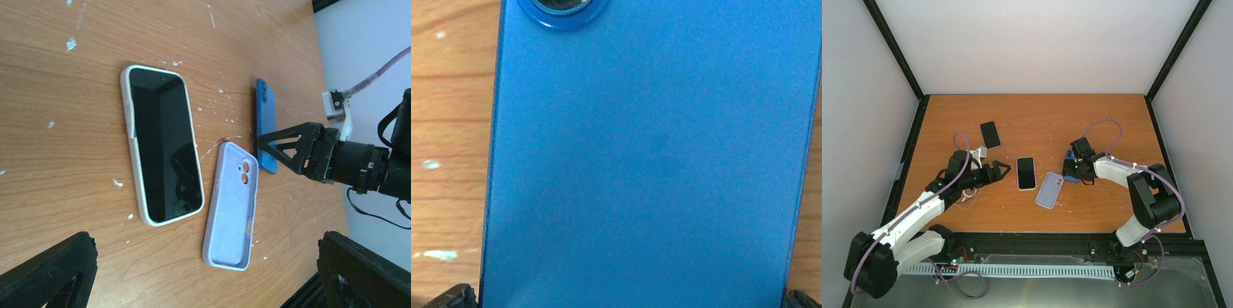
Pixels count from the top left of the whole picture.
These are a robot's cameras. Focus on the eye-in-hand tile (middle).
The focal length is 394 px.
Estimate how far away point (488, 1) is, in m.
0.107
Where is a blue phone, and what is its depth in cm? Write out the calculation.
Location: (654, 181)
Opposite edges: (490, 158), (802, 182)
Apparent size = √((802 − 490)² + (182 − 158)²) = 313 px
Real size ≈ 6.9 cm
Depth = focal length × real size / apparent size = 394 × 6.9 / 313 = 8.7 cm
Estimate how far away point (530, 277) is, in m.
0.088
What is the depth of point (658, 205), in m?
0.086
